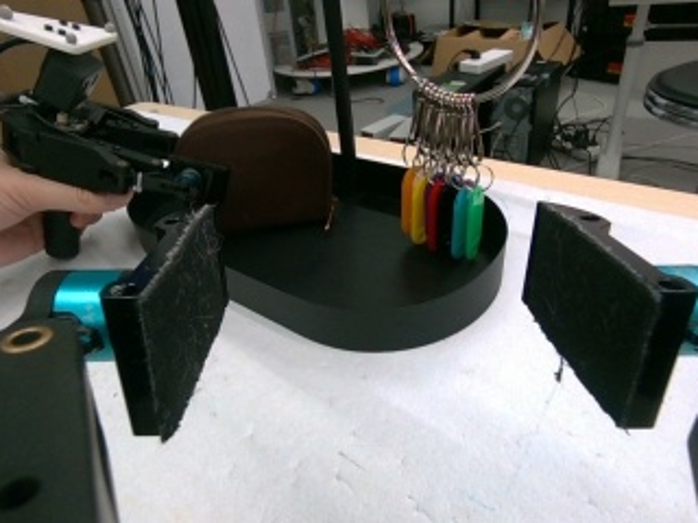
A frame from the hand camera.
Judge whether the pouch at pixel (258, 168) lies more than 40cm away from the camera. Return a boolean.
False
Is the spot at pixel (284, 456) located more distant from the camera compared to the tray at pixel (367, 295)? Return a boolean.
False
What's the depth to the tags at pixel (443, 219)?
29.2cm
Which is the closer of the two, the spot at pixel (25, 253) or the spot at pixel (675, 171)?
The spot at pixel (25, 253)
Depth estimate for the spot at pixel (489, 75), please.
164.1cm
